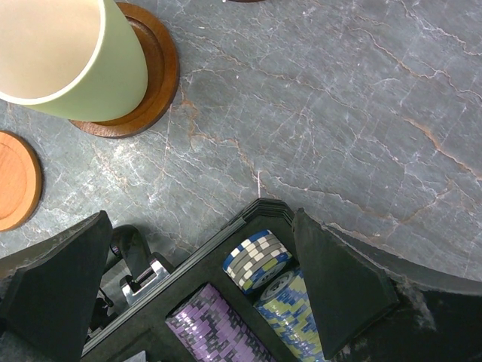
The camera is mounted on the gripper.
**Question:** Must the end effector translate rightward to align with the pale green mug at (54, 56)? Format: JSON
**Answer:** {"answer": false}

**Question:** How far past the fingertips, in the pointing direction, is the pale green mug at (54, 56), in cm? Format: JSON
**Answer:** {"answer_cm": 12.4}

